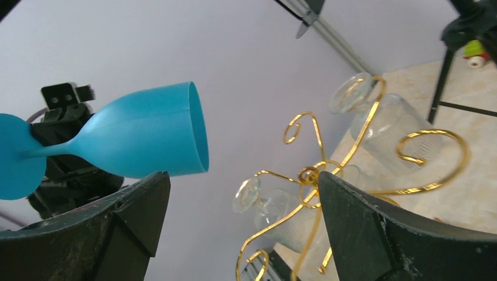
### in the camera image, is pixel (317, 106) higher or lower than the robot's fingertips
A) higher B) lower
A)

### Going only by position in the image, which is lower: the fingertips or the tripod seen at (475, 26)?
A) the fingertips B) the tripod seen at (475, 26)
A)

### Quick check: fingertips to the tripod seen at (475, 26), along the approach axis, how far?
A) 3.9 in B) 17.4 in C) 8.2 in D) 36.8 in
C)

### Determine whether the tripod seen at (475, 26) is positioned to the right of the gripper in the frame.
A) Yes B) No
A)

